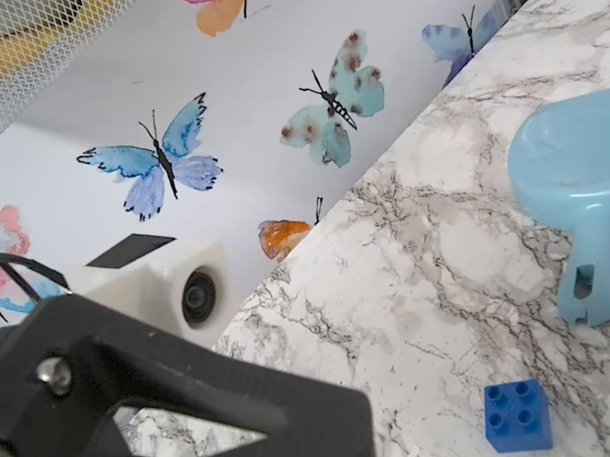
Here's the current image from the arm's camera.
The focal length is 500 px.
To pick up the small blue brick at pixel (x=515, y=403), how wide is it across, in mm?
Answer: In reality, the small blue brick at pixel (x=515, y=403) is 34 mm wide.
please estimate depth for the pale blue scoop
In mm, please.
Answer: The scene depth at the pale blue scoop is 342 mm.
how far away is the small blue brick at pixel (x=515, y=403) from the pale blue scoop at pixel (x=609, y=155)
In mm, please.
Answer: The straight-line distance between the pale blue scoop at pixel (x=609, y=155) and the small blue brick at pixel (x=515, y=403) is 178 mm.
